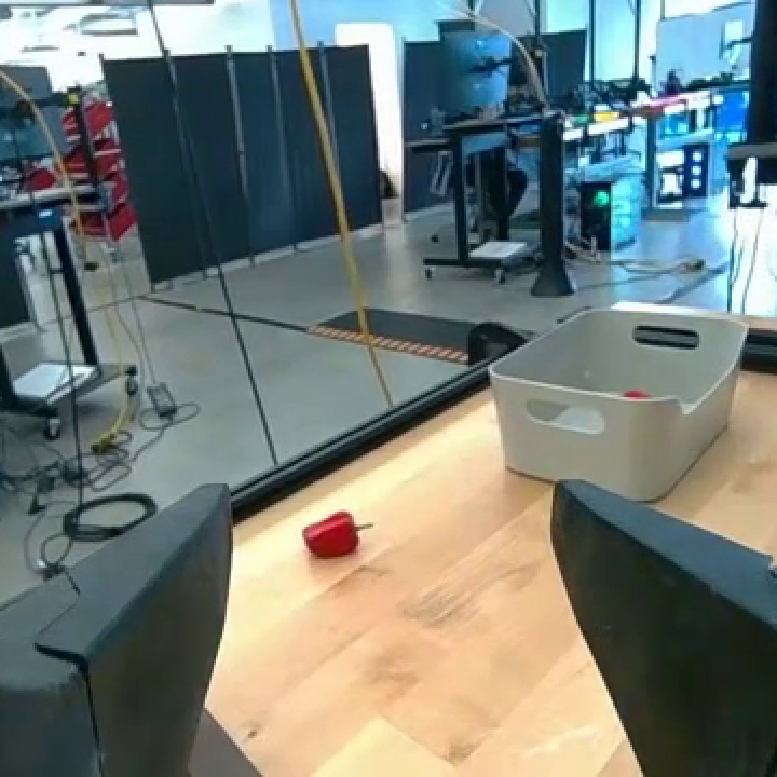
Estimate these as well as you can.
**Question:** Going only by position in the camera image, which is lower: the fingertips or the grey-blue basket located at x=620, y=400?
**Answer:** the fingertips

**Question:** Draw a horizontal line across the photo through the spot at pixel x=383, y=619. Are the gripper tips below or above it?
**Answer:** above

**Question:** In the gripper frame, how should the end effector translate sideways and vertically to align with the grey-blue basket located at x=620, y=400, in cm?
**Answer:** right: 18.6, down: 10.5

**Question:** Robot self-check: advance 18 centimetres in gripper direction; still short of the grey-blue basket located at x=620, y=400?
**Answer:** yep

